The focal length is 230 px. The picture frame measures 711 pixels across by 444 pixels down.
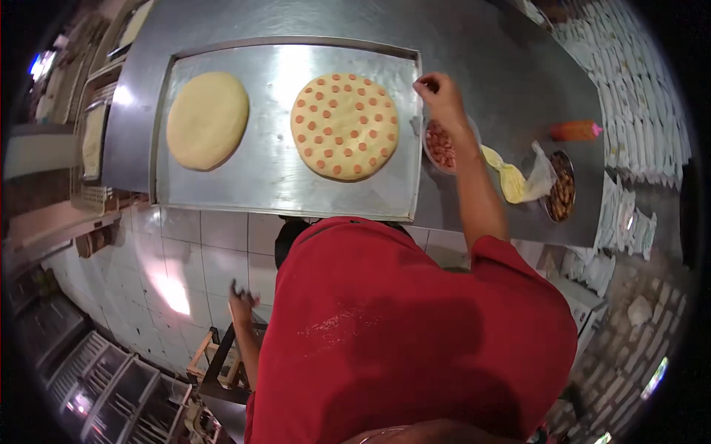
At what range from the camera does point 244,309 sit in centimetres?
55.5

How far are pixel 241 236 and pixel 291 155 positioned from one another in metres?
1.072

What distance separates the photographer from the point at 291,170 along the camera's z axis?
505 mm

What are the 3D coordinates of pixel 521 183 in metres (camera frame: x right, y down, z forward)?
(0.519, -0.100, 0.539)

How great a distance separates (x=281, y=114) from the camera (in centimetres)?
48.4

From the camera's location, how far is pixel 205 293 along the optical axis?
1434 millimetres

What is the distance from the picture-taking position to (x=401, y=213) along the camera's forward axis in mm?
544

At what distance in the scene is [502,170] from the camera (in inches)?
21.39

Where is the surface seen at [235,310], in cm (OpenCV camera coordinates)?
(-31.7, 26.2, 53.7)

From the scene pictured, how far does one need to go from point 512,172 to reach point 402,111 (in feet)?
1.224

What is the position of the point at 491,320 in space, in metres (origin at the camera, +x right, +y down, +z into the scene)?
(0.124, 0.091, 0.155)

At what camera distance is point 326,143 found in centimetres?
46.5

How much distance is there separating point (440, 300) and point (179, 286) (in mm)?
1939

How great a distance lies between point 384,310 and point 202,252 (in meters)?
1.583

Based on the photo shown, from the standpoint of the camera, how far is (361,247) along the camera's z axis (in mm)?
331

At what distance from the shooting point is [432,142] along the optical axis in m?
0.509
